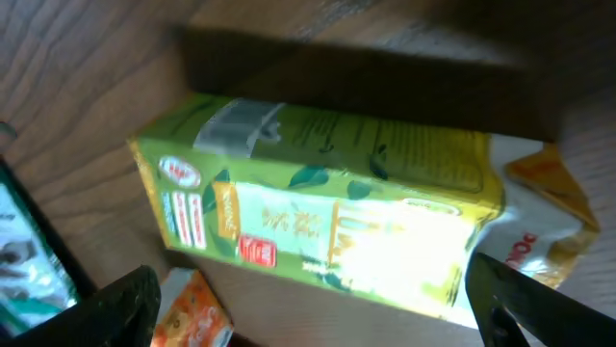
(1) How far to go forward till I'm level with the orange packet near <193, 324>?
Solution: 7.1 cm.
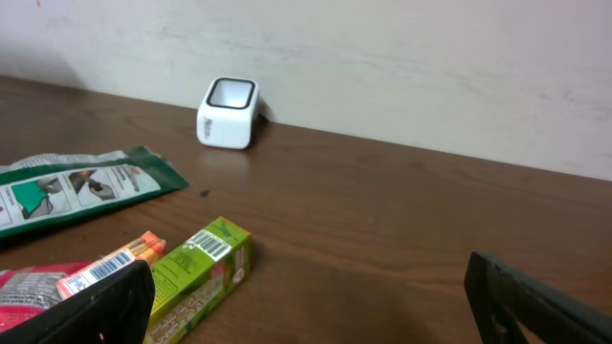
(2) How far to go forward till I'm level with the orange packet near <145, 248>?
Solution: 12.2 cm.
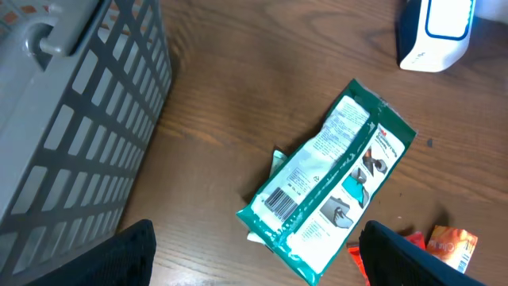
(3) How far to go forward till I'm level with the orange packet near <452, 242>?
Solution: 18.3 cm.
